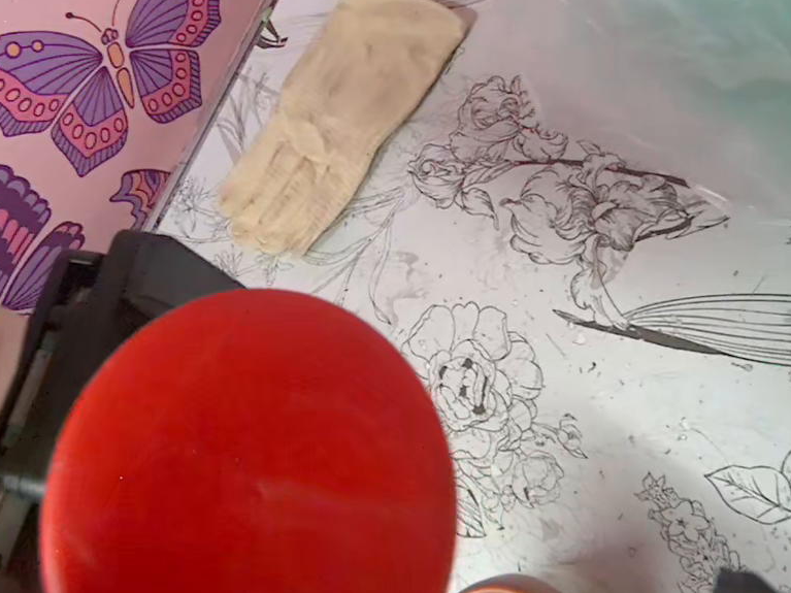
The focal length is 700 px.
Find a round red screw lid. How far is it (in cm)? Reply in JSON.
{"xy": [252, 528], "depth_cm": 9.9}
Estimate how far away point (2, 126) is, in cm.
63.1
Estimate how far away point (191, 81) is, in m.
0.745
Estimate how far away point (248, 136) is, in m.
0.648
